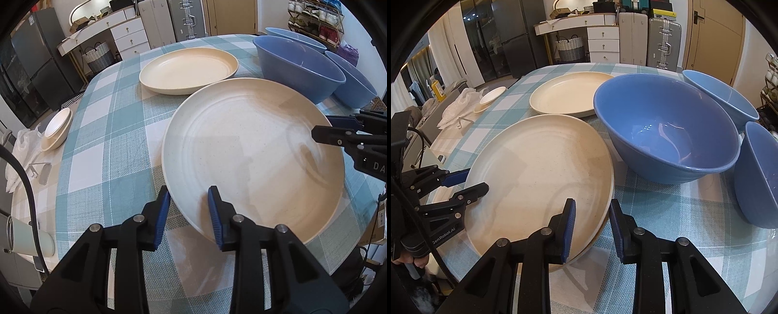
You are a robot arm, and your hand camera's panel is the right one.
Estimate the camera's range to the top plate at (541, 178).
178 millimeters.
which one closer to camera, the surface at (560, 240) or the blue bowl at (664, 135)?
The surface at (560, 240).
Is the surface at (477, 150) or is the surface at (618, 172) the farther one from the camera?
The surface at (477, 150).
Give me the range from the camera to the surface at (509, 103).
368 millimeters.
